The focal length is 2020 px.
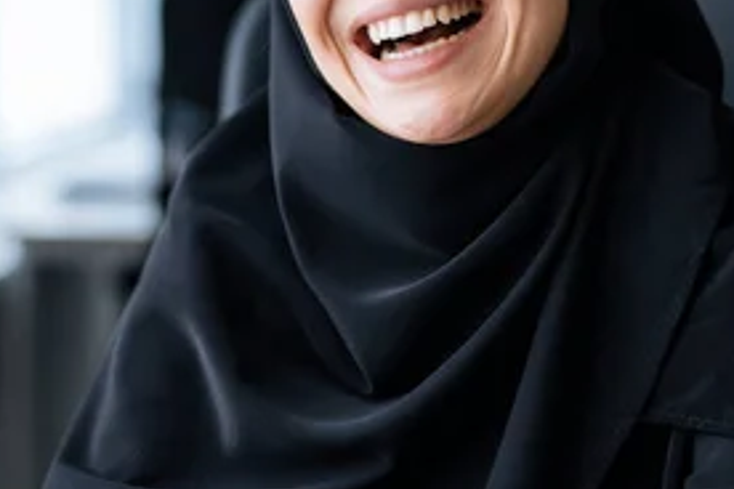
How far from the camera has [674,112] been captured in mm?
1350

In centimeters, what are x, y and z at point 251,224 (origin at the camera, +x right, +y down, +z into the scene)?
(-8, -1, 143)

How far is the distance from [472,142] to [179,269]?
0.77ft

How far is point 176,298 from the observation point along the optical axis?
55.7 inches

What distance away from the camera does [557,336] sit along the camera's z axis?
1276 millimetres

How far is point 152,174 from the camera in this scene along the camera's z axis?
3.18 m

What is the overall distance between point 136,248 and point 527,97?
1371 mm

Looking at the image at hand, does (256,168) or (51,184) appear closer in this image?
(256,168)

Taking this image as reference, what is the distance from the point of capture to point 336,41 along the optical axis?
4.43 ft

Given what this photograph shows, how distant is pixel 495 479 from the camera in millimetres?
1255

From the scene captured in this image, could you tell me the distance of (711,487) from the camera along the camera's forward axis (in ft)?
4.03

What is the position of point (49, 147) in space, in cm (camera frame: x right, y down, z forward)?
(-62, -19, 391)

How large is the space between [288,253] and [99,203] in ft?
5.06

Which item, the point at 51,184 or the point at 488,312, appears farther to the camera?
the point at 51,184

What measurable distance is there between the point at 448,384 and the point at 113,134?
311cm

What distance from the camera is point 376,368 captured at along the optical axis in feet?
4.35

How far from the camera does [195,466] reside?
139 cm

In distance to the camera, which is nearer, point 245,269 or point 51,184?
point 245,269

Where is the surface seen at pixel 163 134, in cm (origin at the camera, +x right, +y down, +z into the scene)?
(-25, -13, 243)

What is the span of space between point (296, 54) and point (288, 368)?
22cm

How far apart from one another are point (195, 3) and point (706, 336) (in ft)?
4.12
